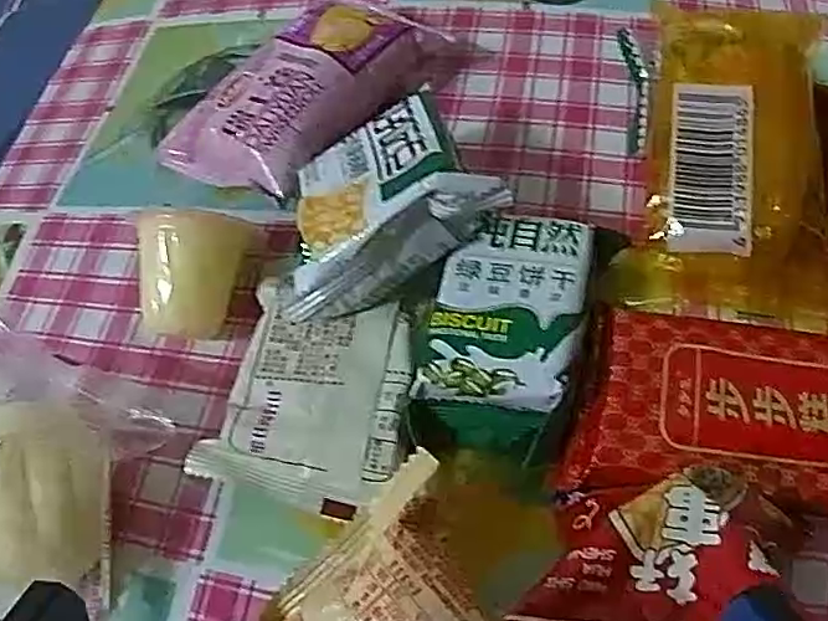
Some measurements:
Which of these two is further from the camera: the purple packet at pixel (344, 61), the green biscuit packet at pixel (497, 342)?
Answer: The purple packet
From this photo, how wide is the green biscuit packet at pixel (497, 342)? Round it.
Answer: 0.05 metres
